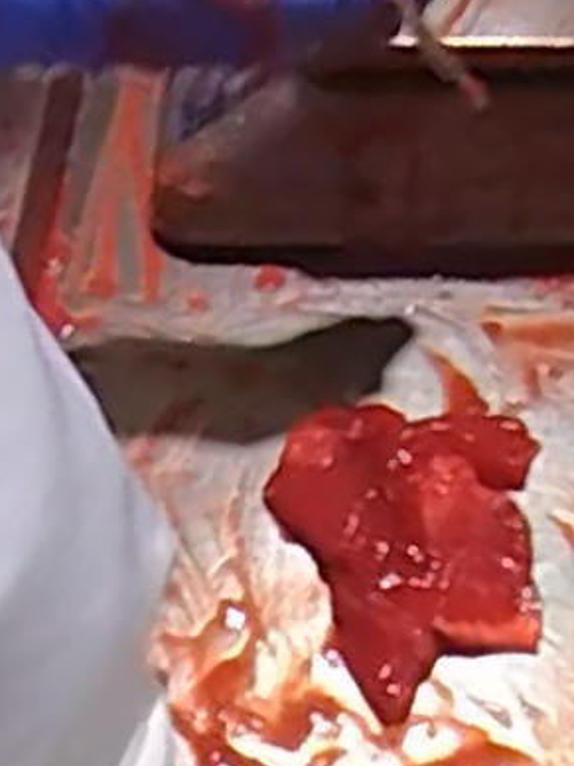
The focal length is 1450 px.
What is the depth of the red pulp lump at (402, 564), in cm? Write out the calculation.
Opposite edges: (386, 405), (386, 725)
Physical size ≈ 13.1 cm
Size in the image = 725 - 405 = 320 px
Depth = focal length · physical size / size in the image = 1450 · 13.1 / 320 = 59.4 cm
